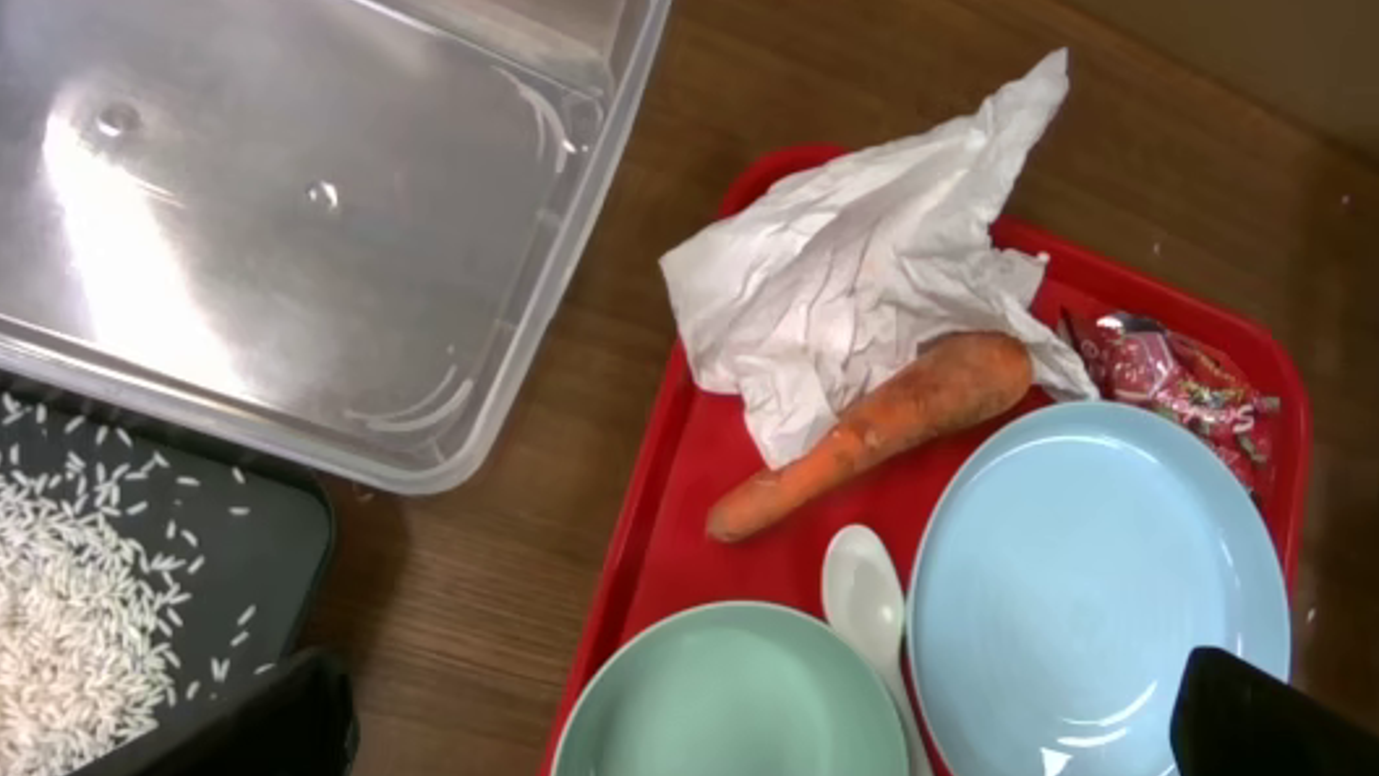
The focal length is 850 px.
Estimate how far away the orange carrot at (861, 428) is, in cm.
33.3
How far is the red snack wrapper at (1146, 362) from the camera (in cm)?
42.0
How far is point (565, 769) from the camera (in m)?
0.267
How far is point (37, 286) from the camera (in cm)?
28.1
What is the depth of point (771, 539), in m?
0.335
